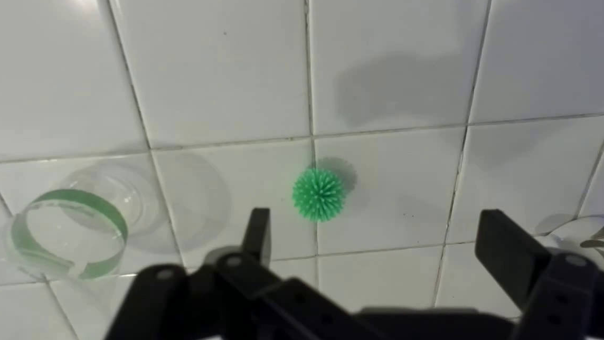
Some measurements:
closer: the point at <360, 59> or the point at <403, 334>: the point at <403, 334>
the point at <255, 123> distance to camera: 26.3 centimetres
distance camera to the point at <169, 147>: 26.7 centimetres
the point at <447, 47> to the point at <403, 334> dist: 21.1 centimetres
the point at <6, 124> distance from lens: 25.1 centimetres
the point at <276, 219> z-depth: 30.6 centimetres
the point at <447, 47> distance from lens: 24.8 centimetres
